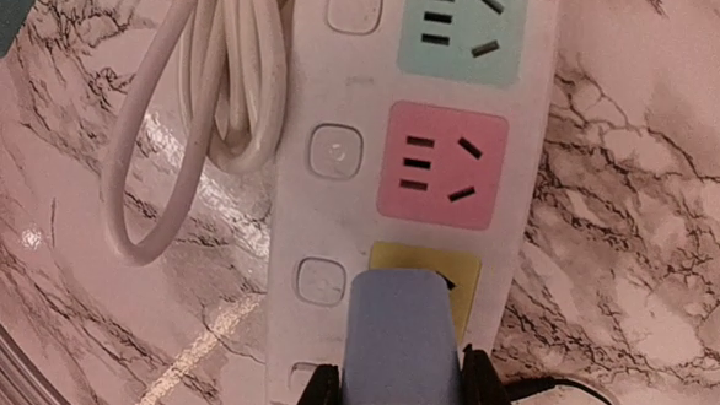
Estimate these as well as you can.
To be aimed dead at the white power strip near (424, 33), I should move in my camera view up.
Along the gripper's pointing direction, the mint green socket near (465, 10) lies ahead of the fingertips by 57 mm.
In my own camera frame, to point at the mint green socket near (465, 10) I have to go up.
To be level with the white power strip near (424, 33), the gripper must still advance 56 mm.
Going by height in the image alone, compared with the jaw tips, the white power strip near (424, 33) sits higher.
